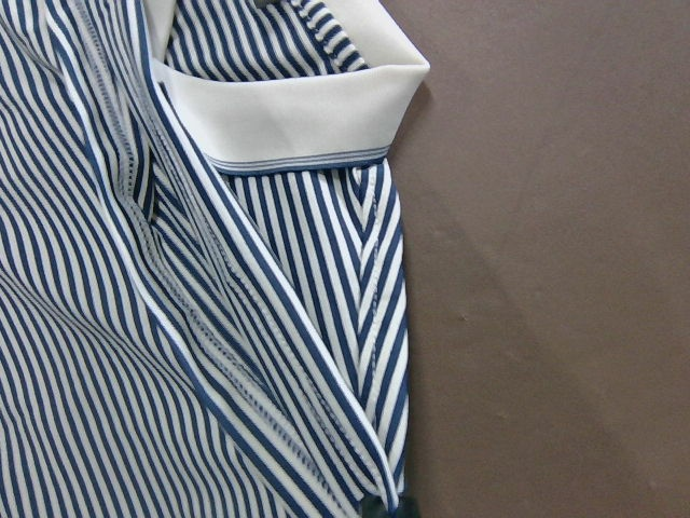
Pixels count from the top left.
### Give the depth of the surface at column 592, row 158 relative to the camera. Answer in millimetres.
The surface at column 592, row 158 sits about 191 millimetres away.

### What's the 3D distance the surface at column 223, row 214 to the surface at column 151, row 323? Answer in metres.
About 0.060 metres apart.

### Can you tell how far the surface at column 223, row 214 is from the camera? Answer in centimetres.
It's 19.5 centimetres away.

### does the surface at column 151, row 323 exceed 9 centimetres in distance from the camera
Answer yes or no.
Yes.

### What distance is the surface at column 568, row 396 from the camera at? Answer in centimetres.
About 18.8 centimetres from the camera.

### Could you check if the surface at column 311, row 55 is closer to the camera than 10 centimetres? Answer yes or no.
No.

